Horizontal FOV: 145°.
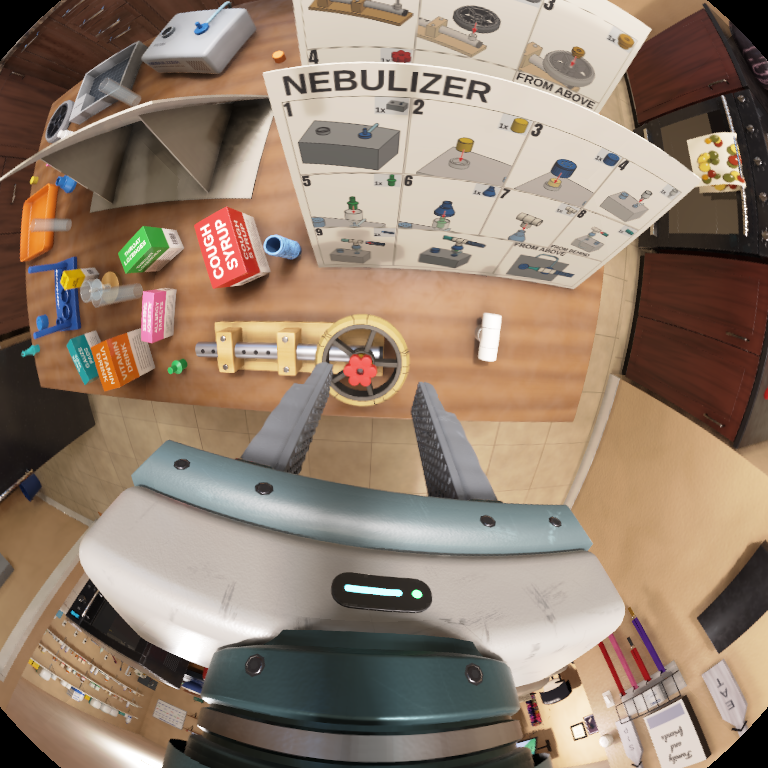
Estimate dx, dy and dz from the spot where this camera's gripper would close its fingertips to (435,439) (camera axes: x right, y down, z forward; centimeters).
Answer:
(3.2, 2.3, -6.9)

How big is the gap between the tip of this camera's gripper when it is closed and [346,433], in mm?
1319

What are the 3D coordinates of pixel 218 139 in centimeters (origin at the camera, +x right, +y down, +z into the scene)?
(-26.6, -39.3, 32.2)

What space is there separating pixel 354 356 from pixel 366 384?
3.7 centimetres

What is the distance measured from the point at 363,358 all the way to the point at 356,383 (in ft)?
0.106

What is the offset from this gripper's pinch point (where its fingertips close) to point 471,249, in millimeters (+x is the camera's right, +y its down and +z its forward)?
(123, -181, 153)

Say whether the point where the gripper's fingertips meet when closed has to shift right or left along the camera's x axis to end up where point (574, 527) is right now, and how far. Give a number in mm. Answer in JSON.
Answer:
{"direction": "right", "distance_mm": 66}

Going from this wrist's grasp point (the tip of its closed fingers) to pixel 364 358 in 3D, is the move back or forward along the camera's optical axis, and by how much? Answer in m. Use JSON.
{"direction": "forward", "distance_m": 0.143}

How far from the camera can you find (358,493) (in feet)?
0.244

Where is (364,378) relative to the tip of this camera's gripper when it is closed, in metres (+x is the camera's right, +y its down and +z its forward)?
(-0.016, -0.010, 0.152)

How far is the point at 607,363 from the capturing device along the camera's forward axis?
4.539 feet

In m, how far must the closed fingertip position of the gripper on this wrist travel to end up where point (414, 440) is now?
1.344

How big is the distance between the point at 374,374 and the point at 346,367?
34 mm

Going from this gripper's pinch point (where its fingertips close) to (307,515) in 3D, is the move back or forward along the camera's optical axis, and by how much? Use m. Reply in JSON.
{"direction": "back", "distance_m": 0.145}

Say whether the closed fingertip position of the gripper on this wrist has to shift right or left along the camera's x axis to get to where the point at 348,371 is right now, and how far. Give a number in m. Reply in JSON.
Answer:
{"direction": "left", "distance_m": 0.035}

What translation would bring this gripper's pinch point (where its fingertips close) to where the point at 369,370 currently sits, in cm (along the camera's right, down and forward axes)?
(-1.0, -1.9, 14.8)

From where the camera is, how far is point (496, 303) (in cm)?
44.4

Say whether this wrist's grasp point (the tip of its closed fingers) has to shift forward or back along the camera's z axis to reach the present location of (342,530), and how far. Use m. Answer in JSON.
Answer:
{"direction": "back", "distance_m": 0.147}

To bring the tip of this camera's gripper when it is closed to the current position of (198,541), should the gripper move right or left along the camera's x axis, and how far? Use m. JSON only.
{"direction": "left", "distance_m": 0.029}

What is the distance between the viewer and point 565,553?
0.062m
